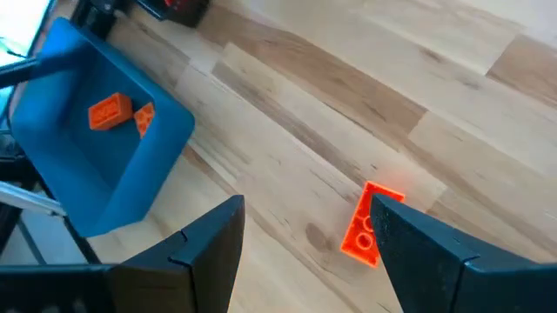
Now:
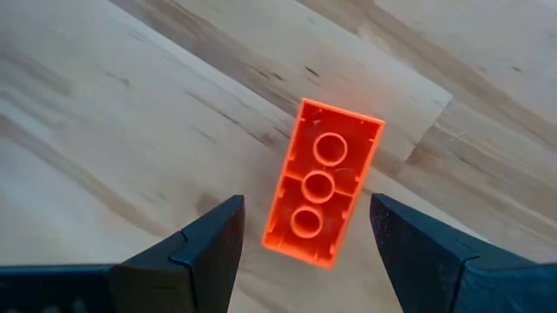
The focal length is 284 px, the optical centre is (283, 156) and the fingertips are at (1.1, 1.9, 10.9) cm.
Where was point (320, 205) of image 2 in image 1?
[372, 233]
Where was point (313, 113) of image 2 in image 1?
[371, 188]
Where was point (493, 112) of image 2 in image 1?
[470, 197]
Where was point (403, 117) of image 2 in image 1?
[420, 195]
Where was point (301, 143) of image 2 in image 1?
[365, 201]
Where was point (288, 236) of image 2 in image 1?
[354, 248]
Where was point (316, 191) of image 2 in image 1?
[370, 226]
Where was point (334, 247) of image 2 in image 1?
[377, 254]
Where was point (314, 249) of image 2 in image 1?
[367, 256]
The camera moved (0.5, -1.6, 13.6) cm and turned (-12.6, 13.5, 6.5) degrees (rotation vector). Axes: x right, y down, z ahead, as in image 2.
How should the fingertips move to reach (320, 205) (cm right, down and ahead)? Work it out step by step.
Same point in image 1: (372, 233)
Lens distortion: small
With the camera's turn undone = (372, 233) rotated by (12.6, -13.5, -6.5) degrees = (305, 161)
Parallax in y = 161 − 205 = -44 px
Pixels from centre = 161 − 156 = 5 px
Depth = (focal length × move down − pixels from centre × move ahead) / parallax = (284 × (-1.6) − 5 × 13.6) / (-44) = (-454.4 − 68) / (-44) = -522.4 / (-44) = 11.9 cm
Right of the camera = (x − centre x) × depth / focal length = (320 − 283) × 11.9 / 284 = 1.6 cm
Down from the camera = (y − centre y) × depth / focal length = (205 − 156) × 11.9 / 284 = 2.1 cm
Offset = (right, down, depth) − fingertips = (1.6, 2.1, 11.9) − (1.1, 1.9, 10.9) = (0.5, 0.2, 1.0) cm
Between the fingers? maybe
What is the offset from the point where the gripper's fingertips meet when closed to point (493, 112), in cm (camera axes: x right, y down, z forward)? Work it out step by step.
Same point in image 1: (470, 197)
Lens distortion: small
With the camera's turn undone = (470, 197) rotated by (12.6, -13.5, -6.5) degrees = (385, 118)
Parallax in x = 385 − 493 = -108 px
Pixels from centre = 385 − 283 = 102 px
Depth = (focal length × move right − pixels from centre × move ahead) / parallax = (284 × 0.5 − 102 × 13.6) / (-108) = (142 − 1387.2) / (-108) = -1245.2 / (-108) = 11.5 cm
Right of the camera = (x − centre x) × depth / focal length = (493 − 283) × 11.5 / 284 = 8.5 cm
Down from the camera = (y − centre y) × depth / focal length = (112 − 156) × 11.5 / 284 = -1.8 cm
Offset = (right, down, depth) − fingertips = (8.5, -1.8, 11.5) − (1.1, 1.9, 10.9) = (7.4, -3.7, 0.6) cm
Between the fingers? no
